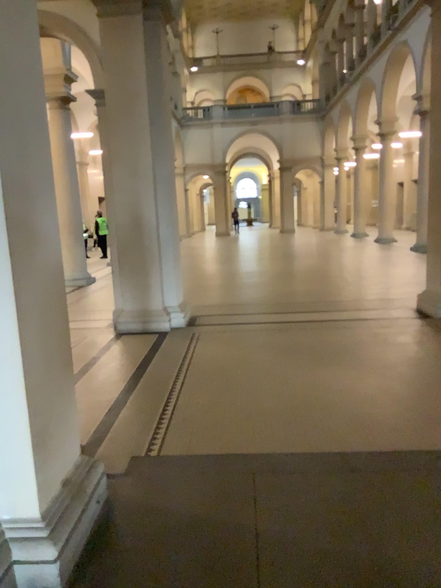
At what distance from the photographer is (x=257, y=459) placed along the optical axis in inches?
117

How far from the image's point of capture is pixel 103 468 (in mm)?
2895

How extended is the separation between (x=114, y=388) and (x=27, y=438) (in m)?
2.24

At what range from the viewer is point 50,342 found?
7.36ft

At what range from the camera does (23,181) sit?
194 cm

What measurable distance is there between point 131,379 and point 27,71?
3.02 m

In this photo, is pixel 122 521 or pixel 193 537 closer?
pixel 193 537

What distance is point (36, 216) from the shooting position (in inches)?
81.1

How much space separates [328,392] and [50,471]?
245cm

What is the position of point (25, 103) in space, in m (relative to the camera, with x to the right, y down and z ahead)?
(-0.79, -0.75, 1.96)

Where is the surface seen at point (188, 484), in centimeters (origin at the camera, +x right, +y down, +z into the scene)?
(-18, 112, 273)

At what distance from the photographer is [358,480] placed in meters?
2.70

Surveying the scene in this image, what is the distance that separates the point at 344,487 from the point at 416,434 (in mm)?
833

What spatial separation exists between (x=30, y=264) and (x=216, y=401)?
7.32 feet

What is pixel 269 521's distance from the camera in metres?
2.38

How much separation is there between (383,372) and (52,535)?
3.20 metres

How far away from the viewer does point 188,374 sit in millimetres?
4516

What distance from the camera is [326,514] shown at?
2.41m

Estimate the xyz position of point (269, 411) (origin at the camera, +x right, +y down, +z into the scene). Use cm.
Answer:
(37, 94, 365)
